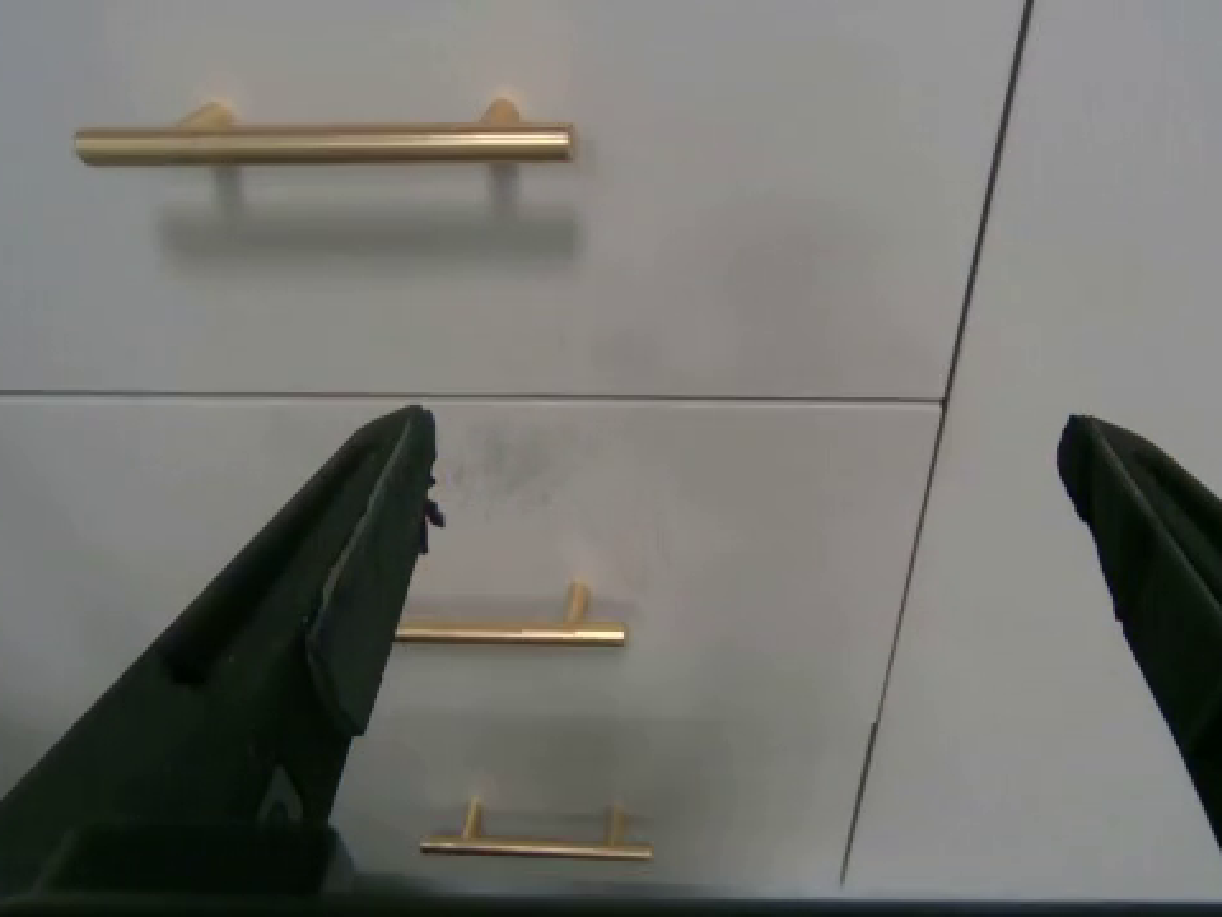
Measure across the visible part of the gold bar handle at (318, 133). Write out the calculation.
Actual size ≈ 15.0 cm
Opposite edges: (74, 135), (571, 131)
Size in pixels = √((571 - 74)² + (135 - 131)²) = 497 px
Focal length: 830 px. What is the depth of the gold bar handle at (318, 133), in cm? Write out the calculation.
Distance = focal length · actual size / size in pixels = 830 · 15.0 / 497 = 25.1 cm
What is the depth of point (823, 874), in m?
0.687
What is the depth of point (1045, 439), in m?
0.384
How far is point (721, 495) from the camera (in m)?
0.397
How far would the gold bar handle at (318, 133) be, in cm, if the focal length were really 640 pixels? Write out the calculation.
Distance = focal length · actual size / size in pixels = 640 · 15.0 / 497 = 19.3 cm
